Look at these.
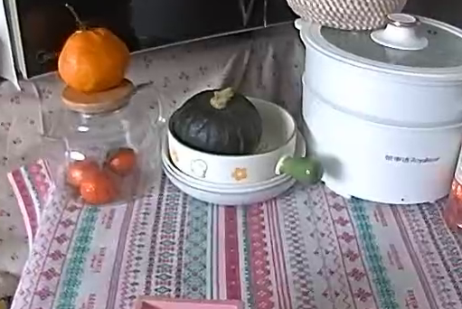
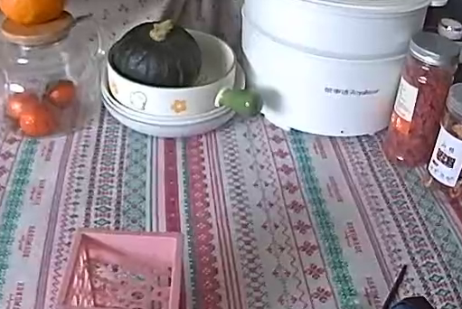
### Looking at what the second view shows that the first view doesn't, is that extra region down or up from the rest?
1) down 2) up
1

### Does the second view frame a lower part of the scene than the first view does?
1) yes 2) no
1

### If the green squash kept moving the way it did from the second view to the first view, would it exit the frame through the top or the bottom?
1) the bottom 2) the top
1

